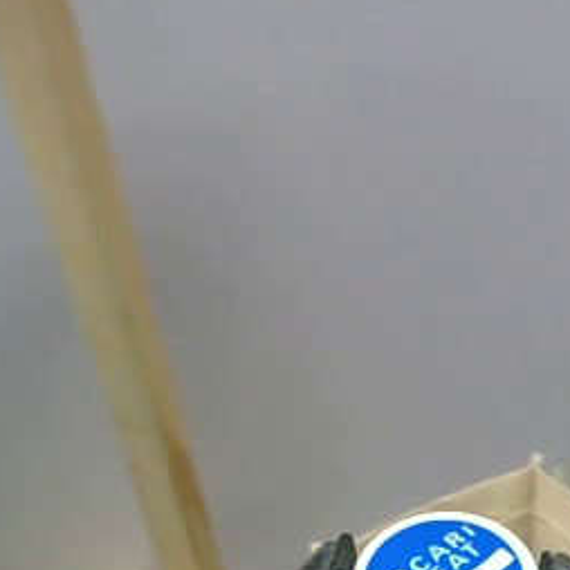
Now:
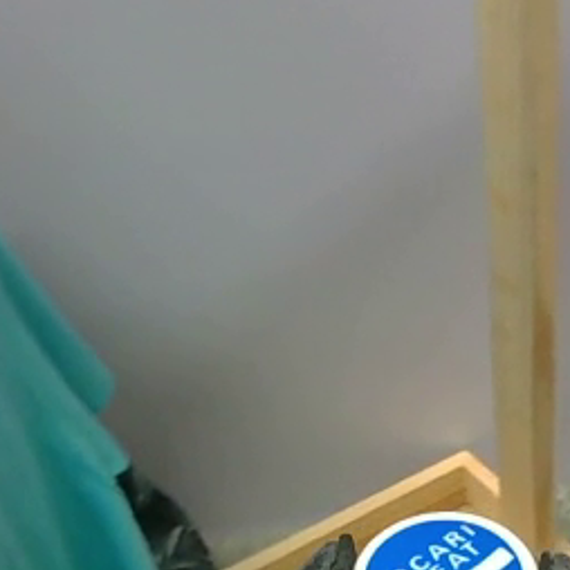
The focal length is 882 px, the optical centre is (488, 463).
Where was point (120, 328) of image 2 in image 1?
out of view
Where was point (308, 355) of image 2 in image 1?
out of view
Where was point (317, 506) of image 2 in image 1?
out of view
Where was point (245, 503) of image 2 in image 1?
out of view
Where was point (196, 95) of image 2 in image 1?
out of view
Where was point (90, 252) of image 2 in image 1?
out of view
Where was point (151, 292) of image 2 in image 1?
out of view
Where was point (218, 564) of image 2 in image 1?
out of view
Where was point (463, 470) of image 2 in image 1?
out of view
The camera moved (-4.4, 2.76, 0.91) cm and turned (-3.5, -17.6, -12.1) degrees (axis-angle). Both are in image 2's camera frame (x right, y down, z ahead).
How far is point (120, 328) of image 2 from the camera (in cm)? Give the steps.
Match in image 1: out of view, so can't triangulate
Estimated depth ≈ 63.6 cm
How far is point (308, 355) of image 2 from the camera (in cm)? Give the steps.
Match in image 1: out of view, so can't triangulate
Estimated depth ≈ 68.1 cm
